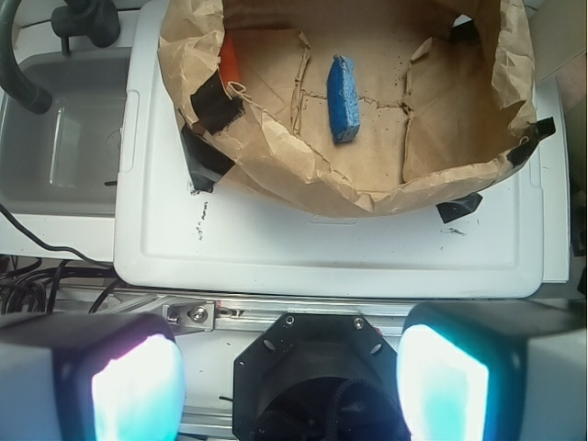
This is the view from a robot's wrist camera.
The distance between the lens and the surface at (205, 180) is 27.6 centimeters.
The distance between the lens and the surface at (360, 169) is 28.4 centimeters.
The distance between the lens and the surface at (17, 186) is 32.2 centimeters.
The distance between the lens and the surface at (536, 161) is 28.2 centimeters.
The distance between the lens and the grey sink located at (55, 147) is 35.1 centimeters.
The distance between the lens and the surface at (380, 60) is 29.0 centimeters.
